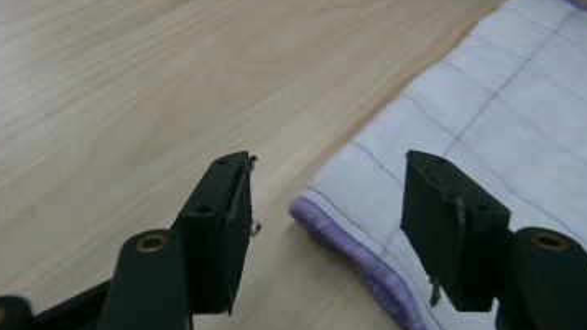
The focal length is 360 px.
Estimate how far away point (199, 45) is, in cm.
21.0
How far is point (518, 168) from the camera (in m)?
0.188
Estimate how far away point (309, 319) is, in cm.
13.6
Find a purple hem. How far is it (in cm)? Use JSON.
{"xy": [388, 288], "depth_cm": 13.8}
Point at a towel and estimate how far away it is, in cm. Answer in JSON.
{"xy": [526, 107], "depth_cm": 20.7}
